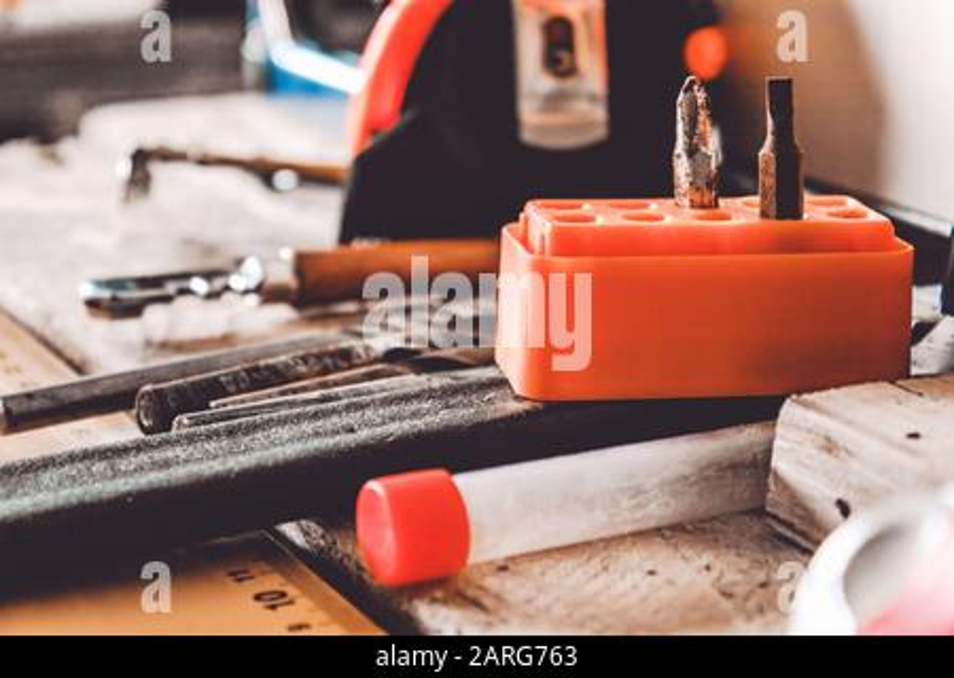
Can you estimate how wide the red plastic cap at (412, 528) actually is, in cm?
Around 1.5 cm.

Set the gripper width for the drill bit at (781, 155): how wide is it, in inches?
Around 0.2 in.

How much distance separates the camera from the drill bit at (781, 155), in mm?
Around 331 mm.

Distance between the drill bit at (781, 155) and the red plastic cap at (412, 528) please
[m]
Around 0.077 m.

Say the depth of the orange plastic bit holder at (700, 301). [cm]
Around 32.5 cm.

